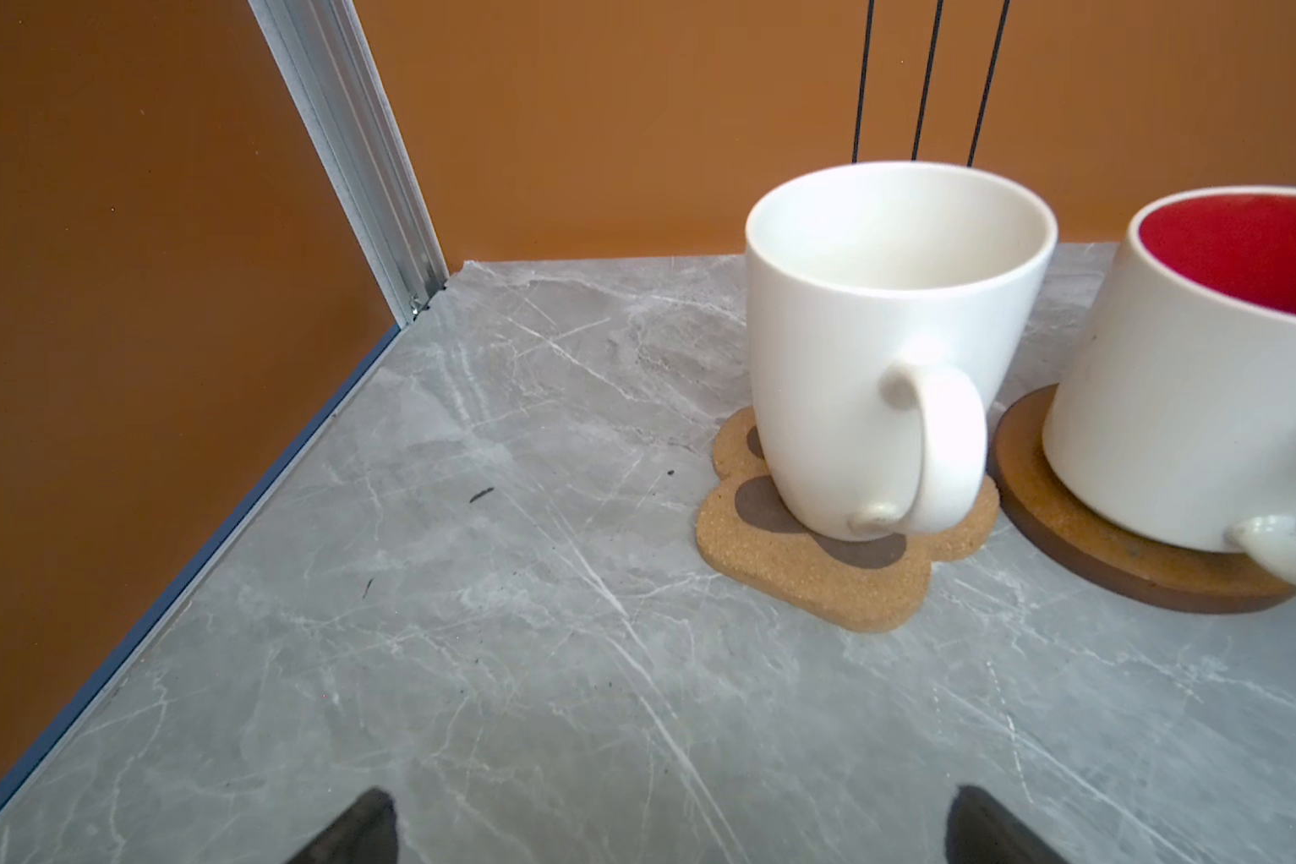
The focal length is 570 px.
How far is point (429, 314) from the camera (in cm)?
39.1
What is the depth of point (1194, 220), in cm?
18.8
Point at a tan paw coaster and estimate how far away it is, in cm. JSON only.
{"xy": [859, 586], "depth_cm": 20.3}
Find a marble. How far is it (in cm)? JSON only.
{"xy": [673, 769], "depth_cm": 17.4}
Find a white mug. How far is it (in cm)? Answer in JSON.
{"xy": [899, 255], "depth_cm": 19.6}
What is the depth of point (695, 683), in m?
0.192
